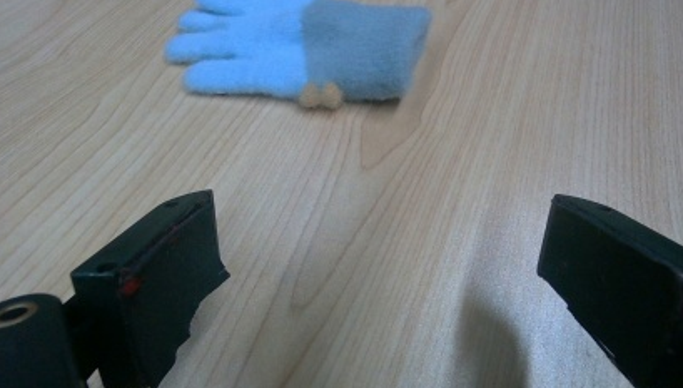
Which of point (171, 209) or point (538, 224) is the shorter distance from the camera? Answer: Point (171, 209) is the nearer one.
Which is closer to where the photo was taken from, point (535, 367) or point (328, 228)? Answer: It looks like point (535, 367) is nearer.
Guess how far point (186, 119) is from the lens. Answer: Depth: 161 mm.
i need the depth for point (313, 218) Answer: That's 129 mm.
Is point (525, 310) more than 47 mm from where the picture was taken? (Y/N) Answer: Y
